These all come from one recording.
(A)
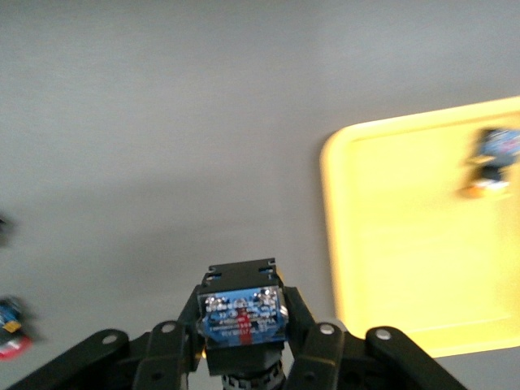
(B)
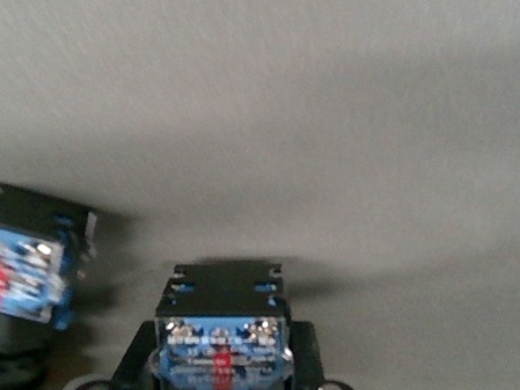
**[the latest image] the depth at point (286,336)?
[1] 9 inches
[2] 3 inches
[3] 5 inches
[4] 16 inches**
[3]

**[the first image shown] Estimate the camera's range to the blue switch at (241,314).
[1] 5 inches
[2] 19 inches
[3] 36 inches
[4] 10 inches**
[1]

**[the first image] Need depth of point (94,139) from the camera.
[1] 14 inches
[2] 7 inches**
[1]

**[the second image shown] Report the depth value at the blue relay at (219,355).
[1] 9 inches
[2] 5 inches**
[2]

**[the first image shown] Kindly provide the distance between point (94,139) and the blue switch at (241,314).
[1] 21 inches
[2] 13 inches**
[2]

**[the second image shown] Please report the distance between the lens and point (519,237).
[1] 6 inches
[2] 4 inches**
[1]

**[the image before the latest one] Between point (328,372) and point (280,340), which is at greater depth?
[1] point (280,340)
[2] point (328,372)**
[1]

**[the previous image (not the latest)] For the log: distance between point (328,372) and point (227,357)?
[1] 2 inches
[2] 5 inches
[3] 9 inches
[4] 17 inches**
[1]

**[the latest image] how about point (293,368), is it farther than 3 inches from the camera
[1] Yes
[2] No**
[1]

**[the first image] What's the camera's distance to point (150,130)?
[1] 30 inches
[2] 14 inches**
[2]

